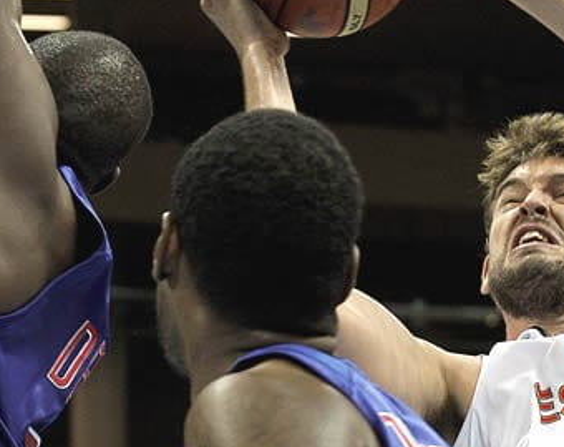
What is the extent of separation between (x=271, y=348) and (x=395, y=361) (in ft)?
9.24

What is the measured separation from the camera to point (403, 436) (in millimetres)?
3664

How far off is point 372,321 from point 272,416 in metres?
3.02

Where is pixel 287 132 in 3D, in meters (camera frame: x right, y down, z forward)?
(0.01, -0.11, 3.72)

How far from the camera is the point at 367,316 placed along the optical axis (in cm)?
645

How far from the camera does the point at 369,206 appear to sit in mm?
23379

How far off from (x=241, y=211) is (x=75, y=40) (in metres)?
2.08

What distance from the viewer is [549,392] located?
6419 mm

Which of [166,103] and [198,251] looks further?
[166,103]

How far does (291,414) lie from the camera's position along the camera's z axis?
11.2 feet

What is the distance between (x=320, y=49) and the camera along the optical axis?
2353 cm

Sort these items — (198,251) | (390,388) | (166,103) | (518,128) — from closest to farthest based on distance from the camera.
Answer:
1. (198,251)
2. (390,388)
3. (518,128)
4. (166,103)

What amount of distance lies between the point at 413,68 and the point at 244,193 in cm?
2002

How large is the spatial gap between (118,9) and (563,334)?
16.0m

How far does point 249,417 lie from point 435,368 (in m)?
3.29

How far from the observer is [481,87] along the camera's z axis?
2299 centimetres

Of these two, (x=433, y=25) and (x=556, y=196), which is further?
(x=433, y=25)

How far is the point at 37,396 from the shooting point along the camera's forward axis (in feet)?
18.0

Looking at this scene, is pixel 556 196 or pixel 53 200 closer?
pixel 53 200

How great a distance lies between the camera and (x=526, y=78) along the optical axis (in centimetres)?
2362

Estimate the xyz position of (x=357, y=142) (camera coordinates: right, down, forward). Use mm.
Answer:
(540, -581, 23002)

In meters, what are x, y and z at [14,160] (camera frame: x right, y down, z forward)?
(-0.43, -0.10, 5.15)

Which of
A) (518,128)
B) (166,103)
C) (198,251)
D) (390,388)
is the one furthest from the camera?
(166,103)
